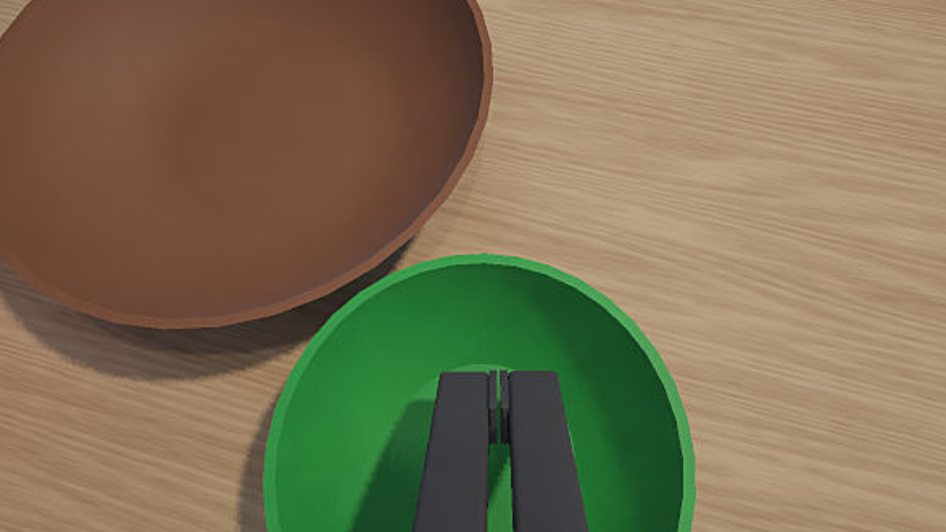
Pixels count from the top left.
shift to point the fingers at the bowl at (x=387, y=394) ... 34 mm to the left, then 9 mm down
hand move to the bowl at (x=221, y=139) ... 106 mm to the left, then 59 mm up, then 79 mm forward
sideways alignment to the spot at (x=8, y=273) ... 176 mm to the left
